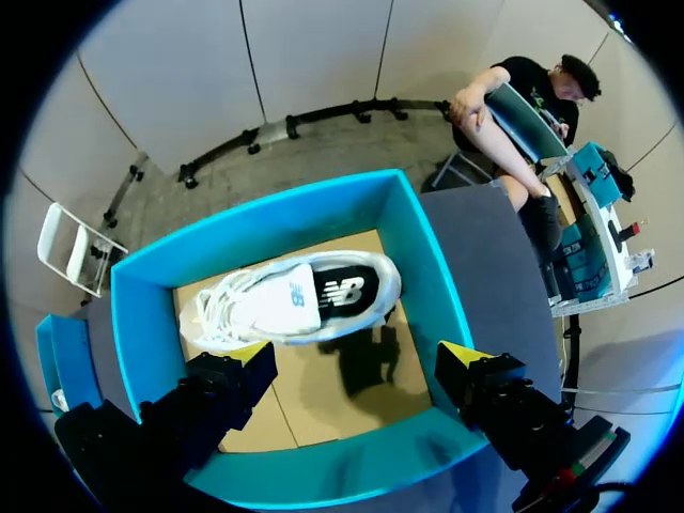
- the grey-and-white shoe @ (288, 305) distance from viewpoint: 20.4 cm.
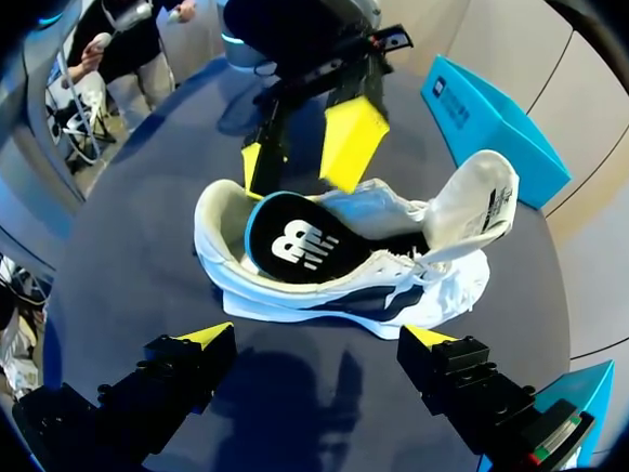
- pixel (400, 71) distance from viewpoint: 60.3 cm.
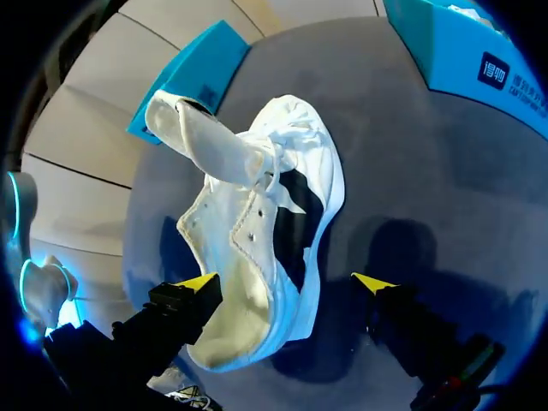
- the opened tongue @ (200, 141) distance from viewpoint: 6.2 cm.
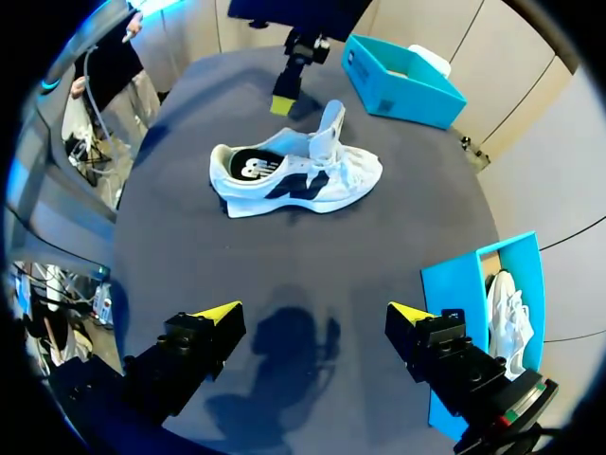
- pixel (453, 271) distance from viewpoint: 24.7 cm.
